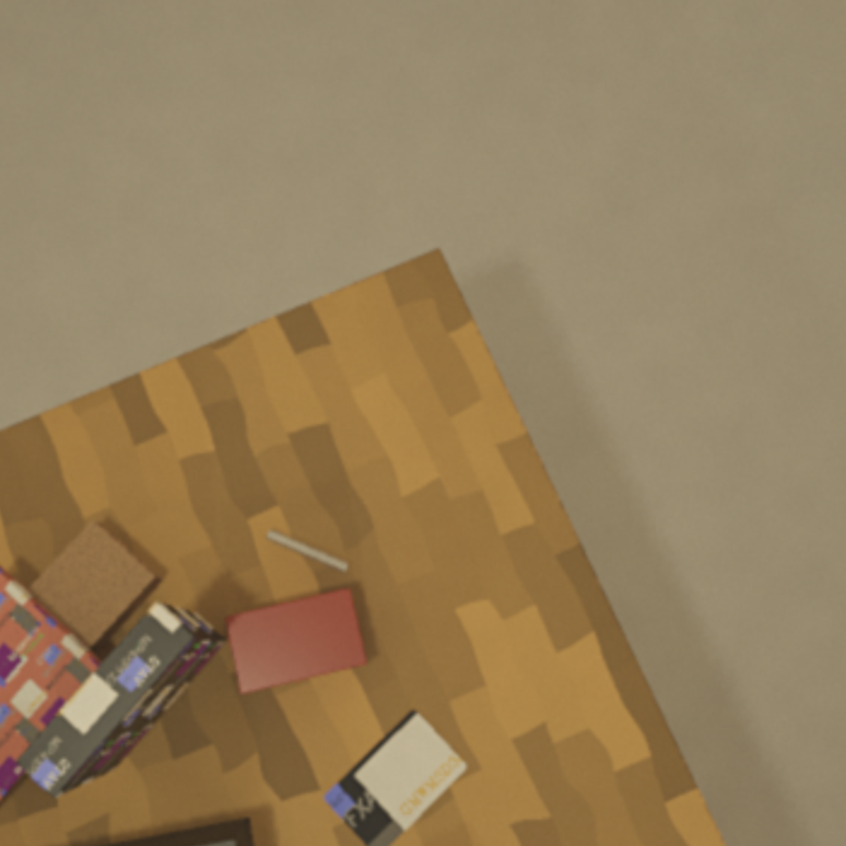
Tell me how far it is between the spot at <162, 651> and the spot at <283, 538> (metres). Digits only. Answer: 0.175
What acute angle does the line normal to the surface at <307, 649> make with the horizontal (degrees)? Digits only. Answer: 90
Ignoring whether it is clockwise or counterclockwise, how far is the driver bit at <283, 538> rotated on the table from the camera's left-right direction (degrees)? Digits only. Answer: 23
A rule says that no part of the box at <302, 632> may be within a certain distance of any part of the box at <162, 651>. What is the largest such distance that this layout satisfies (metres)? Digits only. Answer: 0.006
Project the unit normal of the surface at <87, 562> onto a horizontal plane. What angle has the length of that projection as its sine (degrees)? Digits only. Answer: 0
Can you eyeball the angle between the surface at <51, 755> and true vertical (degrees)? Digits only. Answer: 90
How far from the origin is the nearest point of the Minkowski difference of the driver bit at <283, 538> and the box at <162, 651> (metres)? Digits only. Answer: 0.071
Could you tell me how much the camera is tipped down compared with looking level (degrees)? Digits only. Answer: 77
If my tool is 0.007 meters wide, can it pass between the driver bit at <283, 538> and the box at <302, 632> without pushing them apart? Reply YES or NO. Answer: YES
